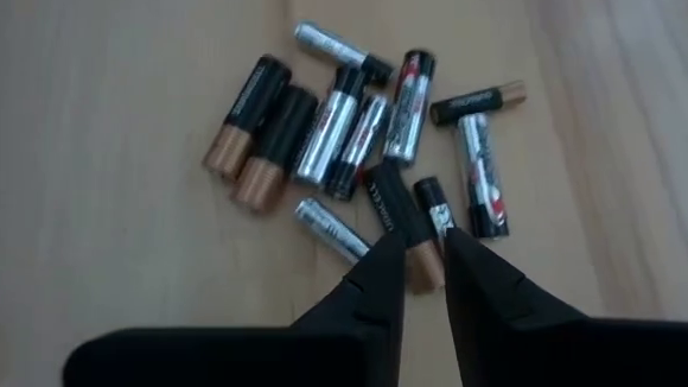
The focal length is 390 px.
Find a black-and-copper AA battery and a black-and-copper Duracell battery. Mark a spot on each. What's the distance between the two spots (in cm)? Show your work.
Black-and-copper AA battery: pixel (403, 221), depth: about 13.7 cm
Black-and-copper Duracell battery: pixel (224, 159), depth: about 13.3 cm
Gap in the image plane: about 6.5 cm
Depth gap = 13.7 - 13.3 = 0.4 cm
Distance = sqrt(gap in the image plane^2 + depth gap^2) = sqrt(6.5^2 + 0.4^2) = 6.5 cm
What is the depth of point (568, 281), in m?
0.152
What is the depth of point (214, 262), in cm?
13.3
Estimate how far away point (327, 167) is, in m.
0.140
